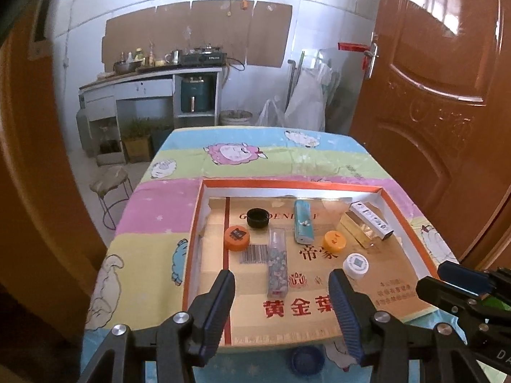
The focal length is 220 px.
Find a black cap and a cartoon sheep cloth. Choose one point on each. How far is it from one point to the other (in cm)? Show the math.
Black cap: at (257, 217), depth ≈ 29.0 cm
Cartoon sheep cloth: at (235, 154), depth ≈ 44.0 cm
Offset across the image ≈ 14.6 cm
Depth offset = 44.0 - 29.0 = 15.0 cm
Total distance = √(offset across the image² + depth offset²) = √(14.6² + 15.0²) = 20.9 cm
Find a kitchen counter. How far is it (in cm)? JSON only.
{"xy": [152, 75], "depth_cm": 108.5}
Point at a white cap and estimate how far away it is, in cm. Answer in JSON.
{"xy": [356, 266], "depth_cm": 24.5}
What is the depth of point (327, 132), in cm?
158.9
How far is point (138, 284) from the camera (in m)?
0.196
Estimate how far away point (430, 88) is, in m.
0.531
